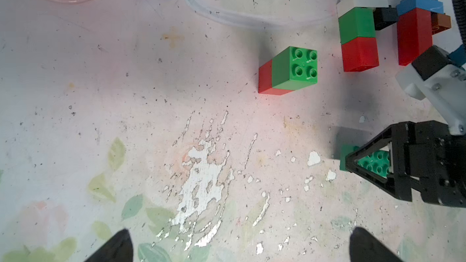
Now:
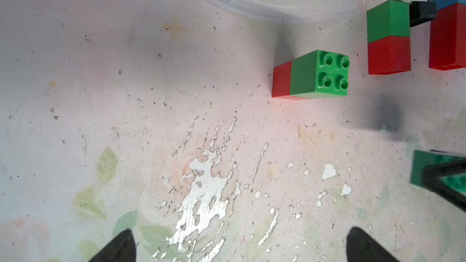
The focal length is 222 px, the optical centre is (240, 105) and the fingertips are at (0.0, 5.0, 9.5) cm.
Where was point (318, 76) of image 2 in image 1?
[292, 67]
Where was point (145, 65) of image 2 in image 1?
[148, 68]
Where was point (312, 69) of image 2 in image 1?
[286, 62]
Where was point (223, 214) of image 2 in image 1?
[219, 198]
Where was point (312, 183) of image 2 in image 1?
[299, 169]
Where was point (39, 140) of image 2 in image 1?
[59, 133]
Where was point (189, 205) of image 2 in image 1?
[189, 189]
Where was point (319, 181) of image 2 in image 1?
[305, 167]
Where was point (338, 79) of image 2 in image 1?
[308, 69]
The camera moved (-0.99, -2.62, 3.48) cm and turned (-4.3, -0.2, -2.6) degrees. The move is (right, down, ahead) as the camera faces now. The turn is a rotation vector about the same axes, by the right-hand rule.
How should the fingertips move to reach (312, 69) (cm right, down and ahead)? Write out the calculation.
In image 1: (286, 62)
Lens distortion: small
Without the rotation = (286, 62) rotated by (4.3, 0.2, 2.6) degrees = (290, 47)
Parallax in x = 290 − 312 = -22 px
Pixels from centre = 290 − 240 = 50 px
Depth = (focal length × move right − pixels from centre × move ahead) ÷ parallax = (222 × (-0.99) − 50 × 3.48) ÷ (-22) = (-219.78 − 174) ÷ (-22) = -393.78 ÷ (-22) = 17.9 cm
Right of the camera ≈ 5.8 cm
Down from the camera ≈ -2.7 cm
Offset = (right, down, depth) − fingertips = (5.8, -2.7, 17.9) − (0.0, 5.0, 9.5) = (5.8, -7.7, 8.4) cm
Between the fingers? no
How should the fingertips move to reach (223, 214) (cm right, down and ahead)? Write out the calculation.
In image 1: (219, 198)
Lens distortion: small
Without the rotation = (219, 198) rotated by (4.3, 0.2, 2.6) degrees = (217, 178)
Parallax in y = 178 − 214 = -36 px
Pixels from centre = 178 − 105 = 73 px
Depth = (focal length × move down − pixels from centre × move ahead) ÷ parallax = (222 × (-2.62) − 73 × 3.48) ÷ (-36) = (-581.64 − 254.04) ÷ (-36) = -835.68 ÷ (-36) = 23.2 cm
Right of the camera ≈ -1.8 cm
Down from the camera ≈ 10.6 cm
Offset = (right, down, depth) − fingertips = (-1.8, 10.6, 23.2) − (0.0, 5.0, 9.5) = (-1.8, 5.6, 13.7) cm
Between the fingers? no
